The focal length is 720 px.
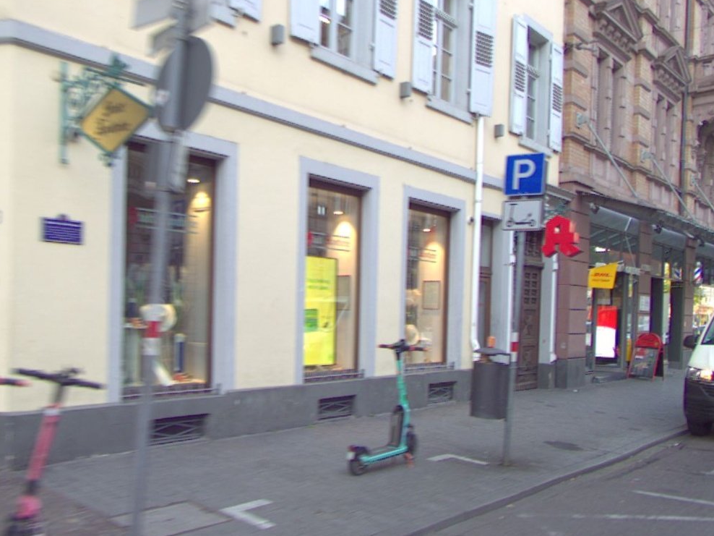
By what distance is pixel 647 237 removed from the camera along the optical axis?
19.4m

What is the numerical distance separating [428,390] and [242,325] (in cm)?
422

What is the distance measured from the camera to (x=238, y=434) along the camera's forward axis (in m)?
7.92

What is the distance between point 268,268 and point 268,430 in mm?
1846

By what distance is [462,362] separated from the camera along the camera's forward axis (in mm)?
12393

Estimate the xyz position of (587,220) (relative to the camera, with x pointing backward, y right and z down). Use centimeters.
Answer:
(-1612, 463, -89)

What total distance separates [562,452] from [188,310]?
462 cm

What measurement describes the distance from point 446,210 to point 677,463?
5238 millimetres

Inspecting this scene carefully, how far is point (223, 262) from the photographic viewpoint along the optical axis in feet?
26.2

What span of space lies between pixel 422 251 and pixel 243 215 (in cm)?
491

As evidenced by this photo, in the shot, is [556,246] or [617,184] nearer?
[556,246]

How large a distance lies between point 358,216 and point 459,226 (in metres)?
2.63

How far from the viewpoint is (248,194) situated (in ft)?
27.0

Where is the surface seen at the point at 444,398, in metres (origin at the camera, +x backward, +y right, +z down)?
(-11.96, 1.38, 2.03)

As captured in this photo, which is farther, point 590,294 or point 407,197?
point 590,294

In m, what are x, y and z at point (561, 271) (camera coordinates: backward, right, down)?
(-15.76, 4.09, 0.11)

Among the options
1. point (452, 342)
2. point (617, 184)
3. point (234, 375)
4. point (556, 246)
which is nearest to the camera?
point (234, 375)

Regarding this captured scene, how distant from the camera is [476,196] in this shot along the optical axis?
12840 mm

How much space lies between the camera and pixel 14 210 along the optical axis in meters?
5.87

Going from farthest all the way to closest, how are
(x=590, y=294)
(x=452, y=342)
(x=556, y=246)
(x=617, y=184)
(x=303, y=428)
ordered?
(x=617, y=184) > (x=590, y=294) > (x=556, y=246) > (x=452, y=342) > (x=303, y=428)

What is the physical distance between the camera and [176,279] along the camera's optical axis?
26.2 ft

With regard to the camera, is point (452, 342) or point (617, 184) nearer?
point (452, 342)

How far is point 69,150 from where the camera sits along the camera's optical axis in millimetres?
6329
